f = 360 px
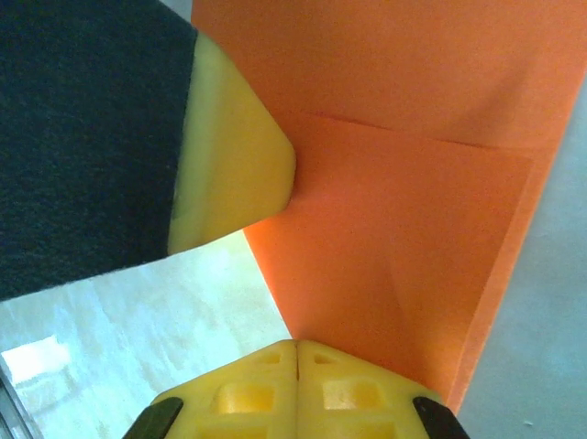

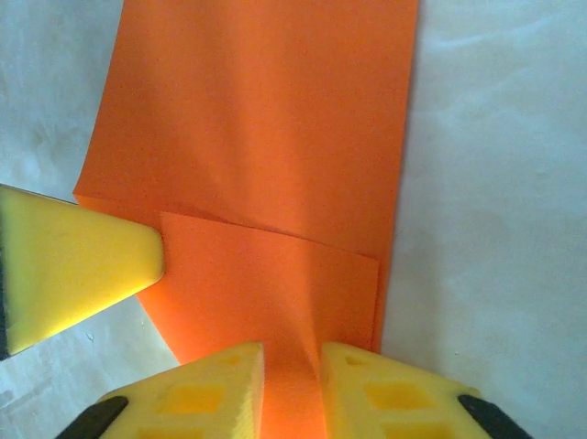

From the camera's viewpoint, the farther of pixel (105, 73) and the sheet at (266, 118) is pixel (105, 73).
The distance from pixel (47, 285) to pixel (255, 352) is 1.9 inches.
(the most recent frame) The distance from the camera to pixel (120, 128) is 5.2 inches.
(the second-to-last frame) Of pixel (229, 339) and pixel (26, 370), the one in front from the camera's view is pixel (229, 339).
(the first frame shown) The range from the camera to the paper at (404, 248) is 3.0 inches.
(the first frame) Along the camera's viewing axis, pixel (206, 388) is 2.6 inches out.
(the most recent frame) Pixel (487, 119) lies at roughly 2.7 inches from the camera.
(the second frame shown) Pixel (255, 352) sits 3.2 inches from the camera.
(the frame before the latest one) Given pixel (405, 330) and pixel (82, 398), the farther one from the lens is pixel (82, 398).
